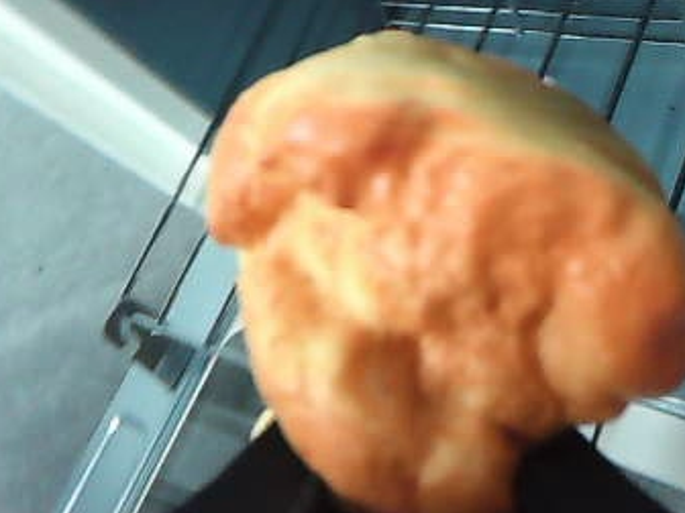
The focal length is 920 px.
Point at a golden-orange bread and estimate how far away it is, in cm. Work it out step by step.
Location: (467, 263)
Edges: (284, 69), (564, 426)
Apparent size = √((564 − 284)² + (426 − 69)²) = 454 px
True size ≈ 4.3 cm
Distance = focal length × true size ÷ apparent size = 920 × 4.3 ÷ 454 = 8.7 cm
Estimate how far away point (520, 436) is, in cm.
8.2
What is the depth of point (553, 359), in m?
0.081
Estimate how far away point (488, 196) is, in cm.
8.1
